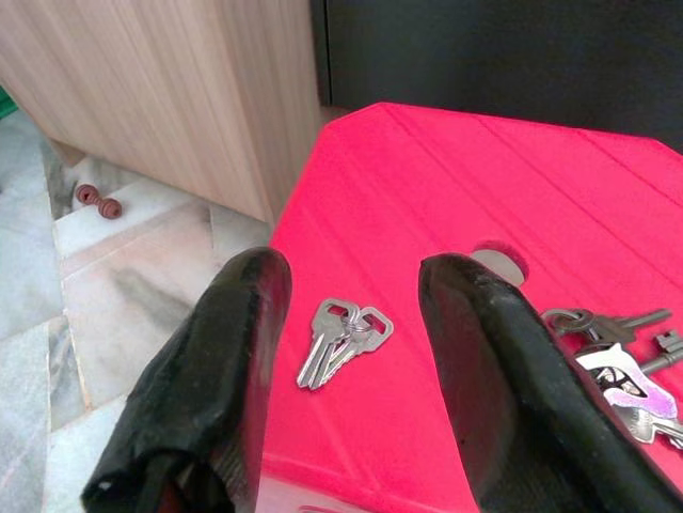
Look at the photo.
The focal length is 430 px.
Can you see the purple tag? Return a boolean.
true
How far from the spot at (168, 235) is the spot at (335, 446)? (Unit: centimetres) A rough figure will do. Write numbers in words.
seventy-three centimetres
